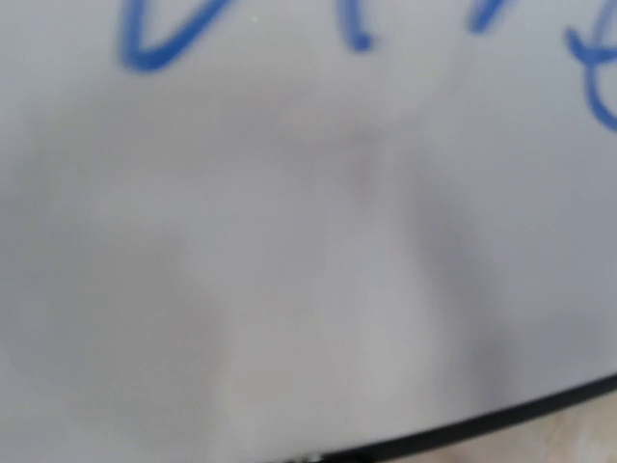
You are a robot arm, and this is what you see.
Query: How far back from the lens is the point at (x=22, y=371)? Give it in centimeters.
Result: 10.3 centimeters
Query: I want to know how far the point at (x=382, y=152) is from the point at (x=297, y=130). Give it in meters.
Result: 0.024 meters
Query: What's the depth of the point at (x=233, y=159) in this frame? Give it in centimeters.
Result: 12.4 centimeters
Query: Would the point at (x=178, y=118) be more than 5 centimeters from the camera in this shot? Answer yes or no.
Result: yes
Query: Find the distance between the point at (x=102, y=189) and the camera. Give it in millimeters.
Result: 115 millimeters
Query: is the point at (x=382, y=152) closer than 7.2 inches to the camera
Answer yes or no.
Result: yes
